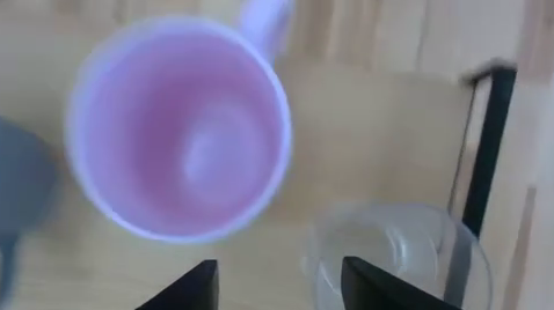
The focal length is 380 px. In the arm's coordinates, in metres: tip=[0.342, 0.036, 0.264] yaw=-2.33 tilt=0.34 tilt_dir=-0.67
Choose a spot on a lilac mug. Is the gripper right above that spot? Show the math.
Lilac mug: at (179, 130)
Spot straight below the gripper: (267, 238)
Error right in the image: about -0.052 m
Error up in the image: about 0.065 m
Image right, in the arm's axes = (cos(yaw), sin(yaw)) = (cos(-2.33), sin(-2.33)) = (-0.688, -0.725)
Image up, in the arm's axes = (-sin(yaw), cos(yaw)) = (0.725, -0.688)
Move = error right * image right + error up * image up = -0.052 * (-0.688, -0.725) + 0.065 * (0.725, -0.688) = (0.083, -0.007) m
New position = tip + move = (0.342, 0.036) + (0.083, -0.007) = (0.425, 0.029) m
Distance to move = sqrt(0.083^2 + (-0.007)^2) = 0.083 m
Lined up (within 0.02 m)? 0.083 >= 0.02, so no
